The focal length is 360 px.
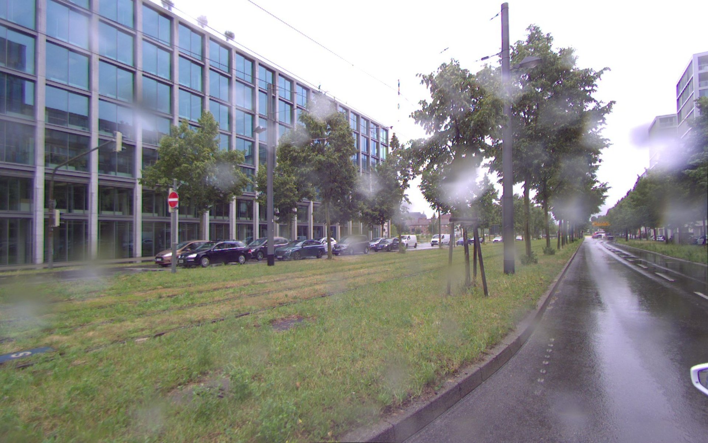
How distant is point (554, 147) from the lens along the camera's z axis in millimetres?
15709

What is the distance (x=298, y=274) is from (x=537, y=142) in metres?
11.4

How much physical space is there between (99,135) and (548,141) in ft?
118

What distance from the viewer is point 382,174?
30.3m

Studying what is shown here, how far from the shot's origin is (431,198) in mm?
38254

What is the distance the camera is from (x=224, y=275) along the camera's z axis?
40.4 feet

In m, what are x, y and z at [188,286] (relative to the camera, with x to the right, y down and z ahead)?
(-4.65, 1.65, 10.01)

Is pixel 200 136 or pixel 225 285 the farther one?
pixel 200 136

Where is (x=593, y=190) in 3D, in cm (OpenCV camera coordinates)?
(2592, -353, 3977)

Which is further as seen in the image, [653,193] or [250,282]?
[653,193]

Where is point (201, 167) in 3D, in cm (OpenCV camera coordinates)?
(-1113, -394, 2613)

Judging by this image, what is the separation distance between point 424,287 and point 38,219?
109 feet

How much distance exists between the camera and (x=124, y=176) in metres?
34.2

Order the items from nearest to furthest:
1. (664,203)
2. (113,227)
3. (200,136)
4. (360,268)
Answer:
(360,268), (200,136), (113,227), (664,203)

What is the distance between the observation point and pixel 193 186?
27.5 metres

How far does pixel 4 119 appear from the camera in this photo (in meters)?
27.4

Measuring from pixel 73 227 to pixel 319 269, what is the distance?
31324 mm

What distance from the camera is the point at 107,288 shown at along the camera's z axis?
385 inches

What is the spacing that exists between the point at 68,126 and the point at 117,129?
19.6 m

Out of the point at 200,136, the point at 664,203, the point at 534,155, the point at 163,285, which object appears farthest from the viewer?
the point at 664,203

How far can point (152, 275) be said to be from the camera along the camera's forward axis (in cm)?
1217

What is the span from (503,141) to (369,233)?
61252 millimetres

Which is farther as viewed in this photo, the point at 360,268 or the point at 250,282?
the point at 360,268
